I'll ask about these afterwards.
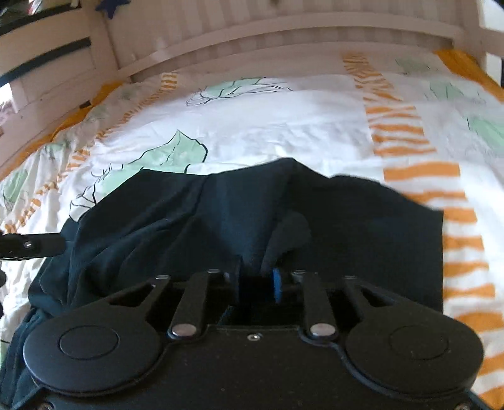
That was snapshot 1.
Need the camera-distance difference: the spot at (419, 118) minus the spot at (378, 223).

16 centimeters

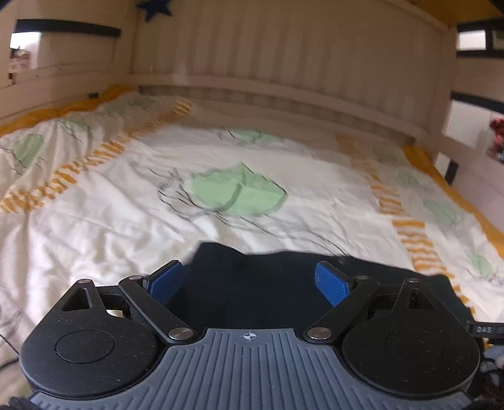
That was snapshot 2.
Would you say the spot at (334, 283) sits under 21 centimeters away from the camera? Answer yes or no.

yes

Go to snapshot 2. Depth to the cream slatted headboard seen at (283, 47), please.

104 centimeters

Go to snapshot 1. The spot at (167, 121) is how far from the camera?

55 centimeters

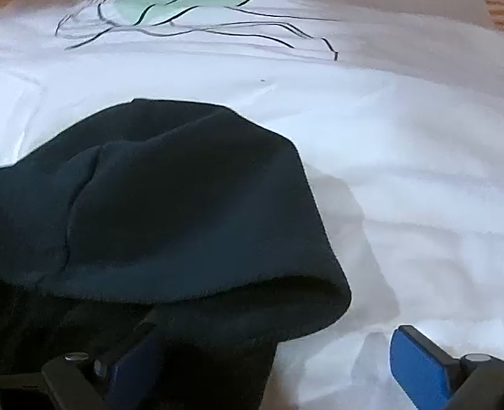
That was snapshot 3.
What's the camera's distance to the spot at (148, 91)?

31 centimeters

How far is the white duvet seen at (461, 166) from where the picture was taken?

23 centimeters

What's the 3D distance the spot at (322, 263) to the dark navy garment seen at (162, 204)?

6 centimeters

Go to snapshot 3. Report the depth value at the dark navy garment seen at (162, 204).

17 centimeters

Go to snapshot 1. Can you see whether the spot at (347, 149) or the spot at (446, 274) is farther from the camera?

the spot at (347, 149)

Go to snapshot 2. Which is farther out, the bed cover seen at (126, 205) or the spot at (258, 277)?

the bed cover seen at (126, 205)

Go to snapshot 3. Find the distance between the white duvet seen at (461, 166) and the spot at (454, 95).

7 centimeters

